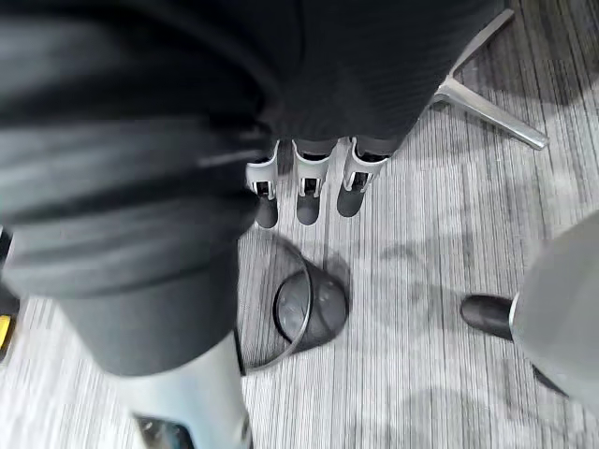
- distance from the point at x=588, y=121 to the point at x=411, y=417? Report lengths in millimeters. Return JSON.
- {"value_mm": 605}
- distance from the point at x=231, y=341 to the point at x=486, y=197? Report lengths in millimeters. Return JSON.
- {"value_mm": 602}
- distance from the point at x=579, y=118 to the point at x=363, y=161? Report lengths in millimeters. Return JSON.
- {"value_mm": 615}
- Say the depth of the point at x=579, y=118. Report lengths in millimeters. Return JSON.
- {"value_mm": 484}
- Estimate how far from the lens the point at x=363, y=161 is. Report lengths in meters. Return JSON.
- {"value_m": 0.130}
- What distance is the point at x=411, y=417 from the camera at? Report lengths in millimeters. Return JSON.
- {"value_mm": 501}
